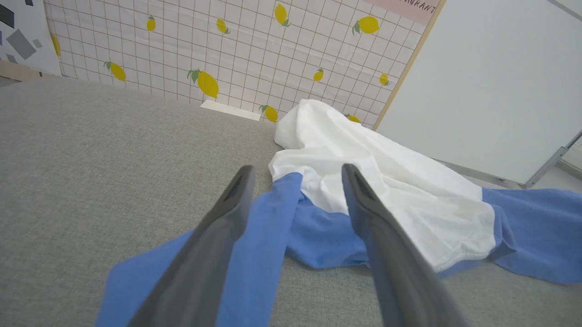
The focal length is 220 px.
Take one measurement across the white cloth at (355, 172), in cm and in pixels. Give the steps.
Actual span ≈ 27.5 cm
Endpoints: (276, 129), (493, 247)
Span in pixels = √((493 − 276)² + (247 − 129)²) = 247 px
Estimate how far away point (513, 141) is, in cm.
111.4
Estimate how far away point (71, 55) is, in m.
0.778
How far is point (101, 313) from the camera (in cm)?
12.2
